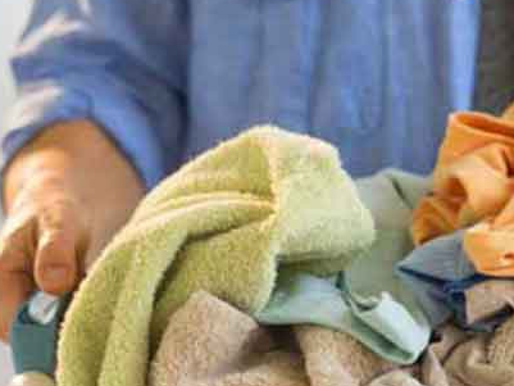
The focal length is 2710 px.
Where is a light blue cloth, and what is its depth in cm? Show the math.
Pixel: (365, 280)
Opposite edges: (342, 331), (414, 175)
Apparent size = sqrt((414 - 342)^2 + (331 - 175)^2) = 172 px
Real size ≈ 10.1 cm
Distance from the camera = focal length * real size / apparent size = 2710 * 10.1 / 172 = 159.1 cm
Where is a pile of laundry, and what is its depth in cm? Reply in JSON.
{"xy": [487, 322], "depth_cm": 159.4}
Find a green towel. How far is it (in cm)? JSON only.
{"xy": [190, 255], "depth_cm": 156.0}
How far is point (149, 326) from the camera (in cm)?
155.3
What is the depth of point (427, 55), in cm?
208.6
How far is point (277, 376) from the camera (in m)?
1.521
